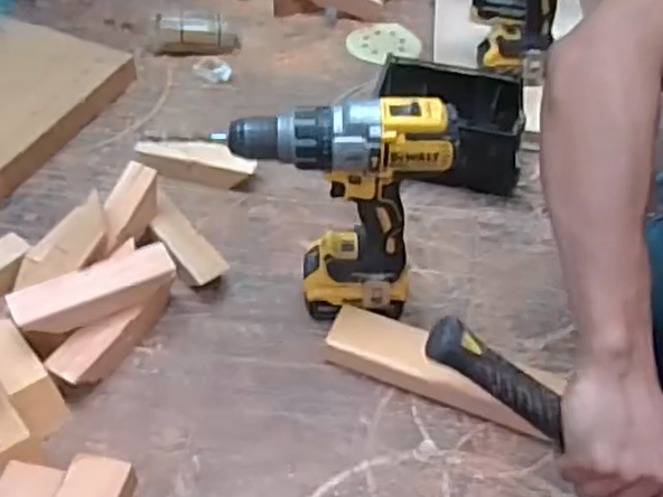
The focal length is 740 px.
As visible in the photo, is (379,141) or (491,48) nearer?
(379,141)

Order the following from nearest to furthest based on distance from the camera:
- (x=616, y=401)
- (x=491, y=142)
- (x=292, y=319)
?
(x=616, y=401)
(x=292, y=319)
(x=491, y=142)

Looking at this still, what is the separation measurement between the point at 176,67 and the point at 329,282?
529 millimetres

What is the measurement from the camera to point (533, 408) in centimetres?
53.1

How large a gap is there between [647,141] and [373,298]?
333 mm

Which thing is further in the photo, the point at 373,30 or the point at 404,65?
the point at 373,30

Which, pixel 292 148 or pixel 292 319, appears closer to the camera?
pixel 292 148

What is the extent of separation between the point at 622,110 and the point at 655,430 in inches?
8.98

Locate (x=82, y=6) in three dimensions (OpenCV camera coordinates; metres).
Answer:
(-0.424, -0.413, 1.258)

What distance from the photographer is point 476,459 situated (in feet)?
2.341

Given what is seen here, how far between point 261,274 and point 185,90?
0.380 meters

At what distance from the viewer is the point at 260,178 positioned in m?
0.958

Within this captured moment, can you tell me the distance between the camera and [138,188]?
837mm

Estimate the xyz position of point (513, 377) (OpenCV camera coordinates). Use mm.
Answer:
(130, 92, 534)

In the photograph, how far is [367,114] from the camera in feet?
2.178

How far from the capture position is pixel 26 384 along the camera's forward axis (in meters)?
0.714

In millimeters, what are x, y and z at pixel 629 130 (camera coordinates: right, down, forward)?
(216, -86, 539)

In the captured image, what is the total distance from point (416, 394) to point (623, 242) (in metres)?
0.297

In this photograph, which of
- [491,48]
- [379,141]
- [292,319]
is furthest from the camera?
[491,48]

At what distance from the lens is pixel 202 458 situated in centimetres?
70.0

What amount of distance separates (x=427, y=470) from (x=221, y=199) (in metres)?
0.431

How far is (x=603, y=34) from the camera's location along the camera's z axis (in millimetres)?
580

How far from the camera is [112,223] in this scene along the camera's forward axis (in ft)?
2.706
